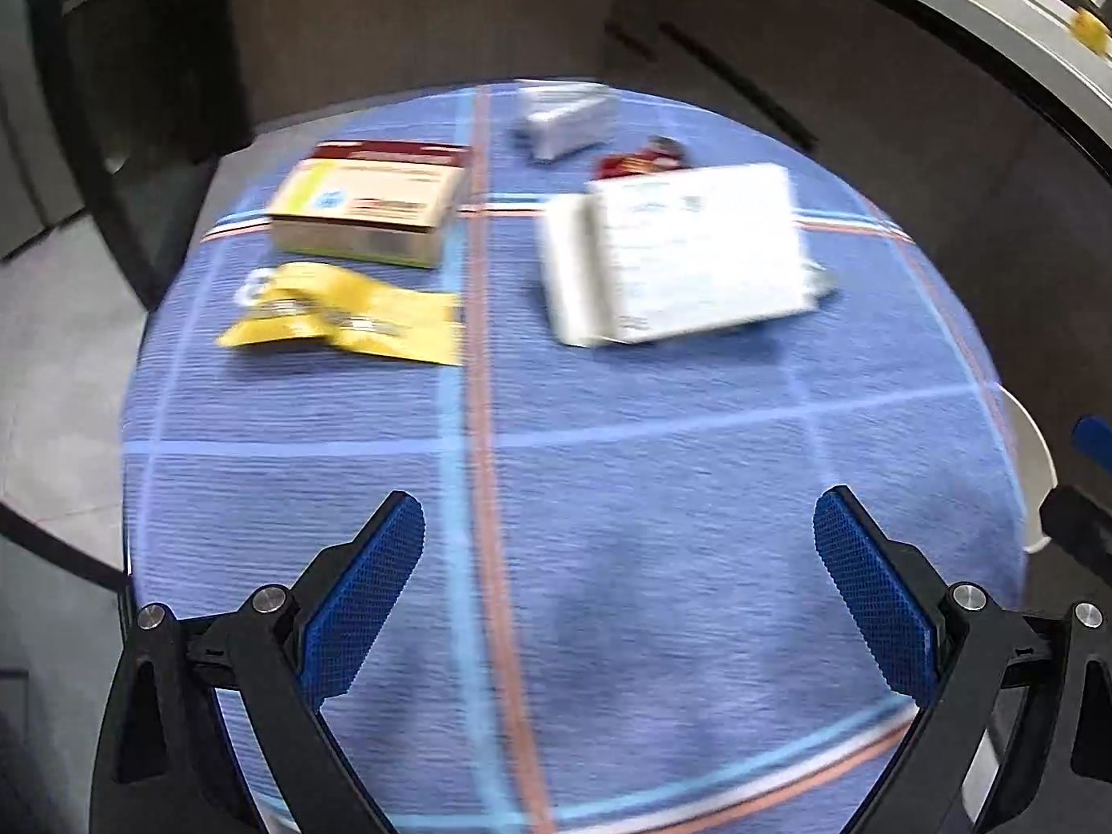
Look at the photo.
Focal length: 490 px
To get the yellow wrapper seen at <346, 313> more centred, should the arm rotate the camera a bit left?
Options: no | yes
yes
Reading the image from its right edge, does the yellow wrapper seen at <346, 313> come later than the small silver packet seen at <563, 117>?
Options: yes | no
yes
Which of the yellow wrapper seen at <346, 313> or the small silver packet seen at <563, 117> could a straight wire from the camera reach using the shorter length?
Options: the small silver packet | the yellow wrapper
the yellow wrapper
